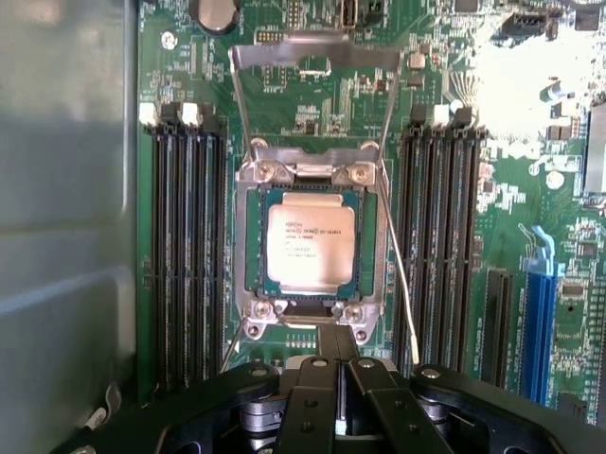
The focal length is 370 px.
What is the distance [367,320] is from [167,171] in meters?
0.126

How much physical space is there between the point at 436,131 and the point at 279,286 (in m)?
0.104

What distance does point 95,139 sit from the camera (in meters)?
0.160

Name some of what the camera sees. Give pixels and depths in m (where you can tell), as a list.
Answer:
- cpu cover [312,56]
- green circuit board [511,218]: 0.185 m

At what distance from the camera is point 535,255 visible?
0.186m

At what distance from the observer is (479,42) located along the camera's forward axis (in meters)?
0.180

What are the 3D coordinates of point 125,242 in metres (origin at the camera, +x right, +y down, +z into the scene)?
(-0.089, 0.006, 0.186)

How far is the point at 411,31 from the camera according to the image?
180 millimetres

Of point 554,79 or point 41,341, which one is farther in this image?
point 554,79

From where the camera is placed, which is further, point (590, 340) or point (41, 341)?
point (590, 340)

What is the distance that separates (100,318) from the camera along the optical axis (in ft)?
0.568

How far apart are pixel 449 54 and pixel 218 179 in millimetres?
129

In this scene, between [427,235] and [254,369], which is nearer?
[254,369]

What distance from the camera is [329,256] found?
0.597ft

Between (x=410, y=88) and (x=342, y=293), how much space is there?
10.7 cm

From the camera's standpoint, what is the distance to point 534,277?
7.16 inches

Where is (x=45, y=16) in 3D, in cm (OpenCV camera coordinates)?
(-8.9, -7.5, 12.8)

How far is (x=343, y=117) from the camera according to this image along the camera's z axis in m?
0.185
